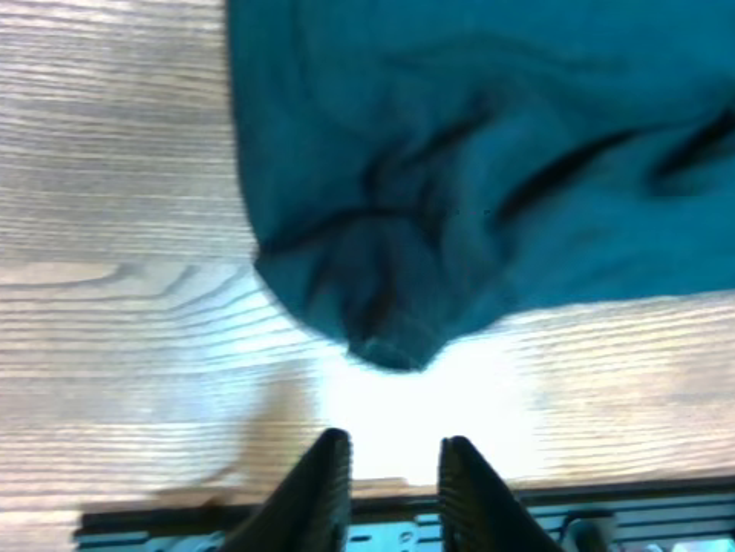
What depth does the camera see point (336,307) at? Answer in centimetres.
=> About 31.3 centimeters.
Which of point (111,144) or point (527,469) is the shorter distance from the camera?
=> Looks like point (111,144).
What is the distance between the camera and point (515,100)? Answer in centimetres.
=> Roughly 27.1 centimeters.
